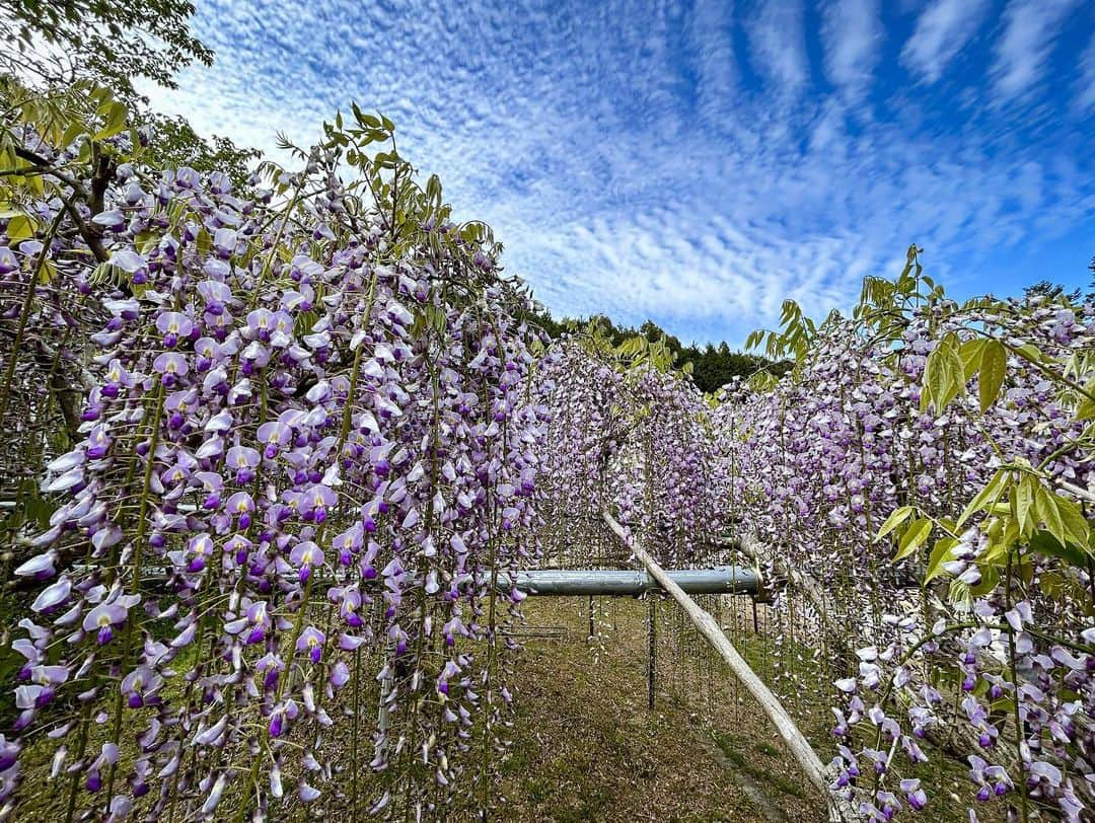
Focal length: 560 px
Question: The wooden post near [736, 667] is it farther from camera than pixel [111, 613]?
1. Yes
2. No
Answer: 1.

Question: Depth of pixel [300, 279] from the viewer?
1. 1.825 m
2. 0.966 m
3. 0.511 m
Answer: 2.

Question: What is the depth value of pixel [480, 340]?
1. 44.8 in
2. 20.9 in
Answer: 1.

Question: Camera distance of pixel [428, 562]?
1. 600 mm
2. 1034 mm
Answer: 2.

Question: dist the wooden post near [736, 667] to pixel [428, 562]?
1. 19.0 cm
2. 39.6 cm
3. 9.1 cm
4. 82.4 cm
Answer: 4.

